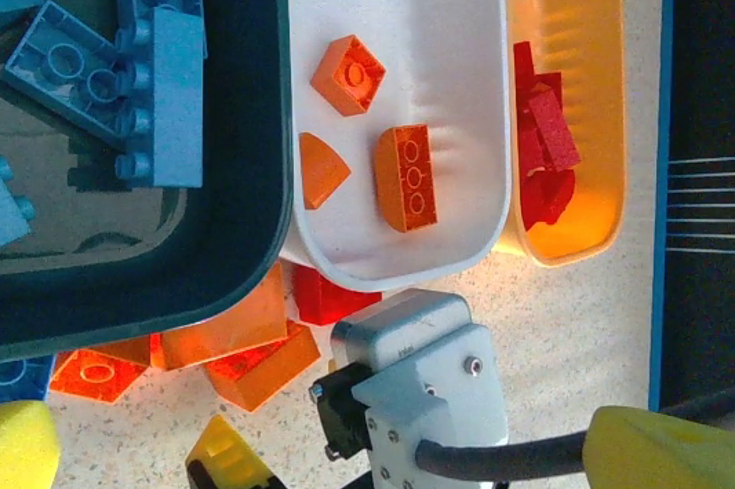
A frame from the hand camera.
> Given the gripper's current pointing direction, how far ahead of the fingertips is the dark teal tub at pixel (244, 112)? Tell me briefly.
Close to 6.4 in.
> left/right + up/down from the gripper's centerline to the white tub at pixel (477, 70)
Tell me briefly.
About 3.7 in to the right and 0.6 in up.
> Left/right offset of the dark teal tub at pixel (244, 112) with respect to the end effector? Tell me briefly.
1.3 in to the left, approximately.
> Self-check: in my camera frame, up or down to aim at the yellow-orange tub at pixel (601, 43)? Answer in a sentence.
It has to go up to point at the yellow-orange tub at pixel (601, 43).
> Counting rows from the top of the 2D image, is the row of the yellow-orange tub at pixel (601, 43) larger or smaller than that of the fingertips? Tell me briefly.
The row number is smaller for the yellow-orange tub at pixel (601, 43).
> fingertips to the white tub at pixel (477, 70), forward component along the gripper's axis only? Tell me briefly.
The white tub at pixel (477, 70): 10.6 in.
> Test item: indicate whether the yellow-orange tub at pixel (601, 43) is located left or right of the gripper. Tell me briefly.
Easy: right.
